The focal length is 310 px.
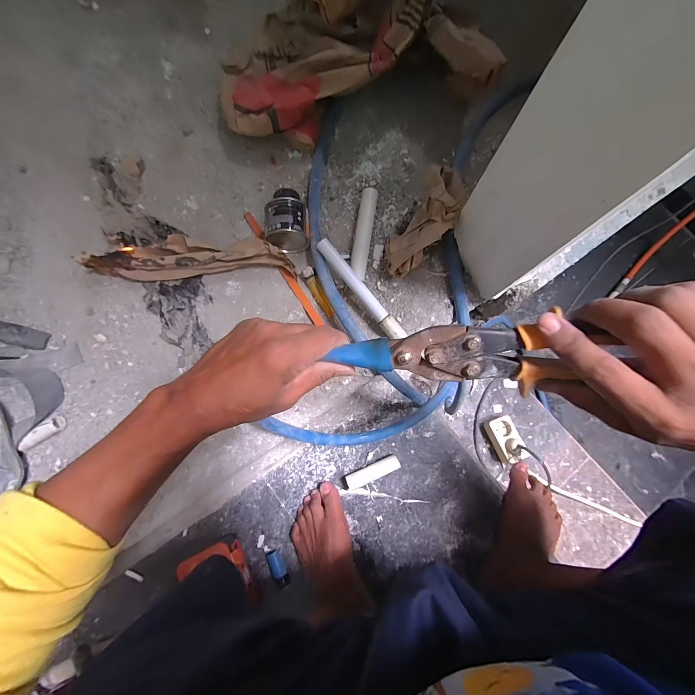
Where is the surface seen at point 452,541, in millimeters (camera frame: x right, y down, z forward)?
(189, 350, 551)

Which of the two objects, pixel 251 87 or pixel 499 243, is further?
pixel 251 87

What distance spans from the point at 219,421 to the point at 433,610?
0.271 meters

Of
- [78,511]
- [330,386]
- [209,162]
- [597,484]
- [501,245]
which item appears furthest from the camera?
[597,484]

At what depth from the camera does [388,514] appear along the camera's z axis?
55.6 cm

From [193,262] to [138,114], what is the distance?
0.324m

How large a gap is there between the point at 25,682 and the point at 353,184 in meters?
0.605

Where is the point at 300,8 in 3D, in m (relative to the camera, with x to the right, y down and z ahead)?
(-0.068, -0.485, 0.439)

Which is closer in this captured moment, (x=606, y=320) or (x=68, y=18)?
(x=606, y=320)

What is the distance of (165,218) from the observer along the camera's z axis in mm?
496

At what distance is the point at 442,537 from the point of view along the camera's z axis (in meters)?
0.552

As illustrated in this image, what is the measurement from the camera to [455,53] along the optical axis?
0.430 m

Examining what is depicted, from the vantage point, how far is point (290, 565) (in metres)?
0.531

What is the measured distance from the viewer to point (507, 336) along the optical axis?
229 mm

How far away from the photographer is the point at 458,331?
9.34 inches

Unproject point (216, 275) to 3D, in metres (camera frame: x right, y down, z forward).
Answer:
(-0.206, -0.112, 0.480)

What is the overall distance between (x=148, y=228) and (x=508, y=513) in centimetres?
78.5

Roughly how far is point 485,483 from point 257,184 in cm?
67.0

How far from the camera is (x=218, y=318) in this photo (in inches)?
18.41

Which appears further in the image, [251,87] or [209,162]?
[209,162]

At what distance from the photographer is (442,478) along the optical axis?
57.2cm

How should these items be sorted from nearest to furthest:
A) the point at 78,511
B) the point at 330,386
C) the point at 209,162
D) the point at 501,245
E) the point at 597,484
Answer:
the point at 78,511
the point at 501,245
the point at 330,386
the point at 209,162
the point at 597,484

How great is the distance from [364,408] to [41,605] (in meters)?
0.463
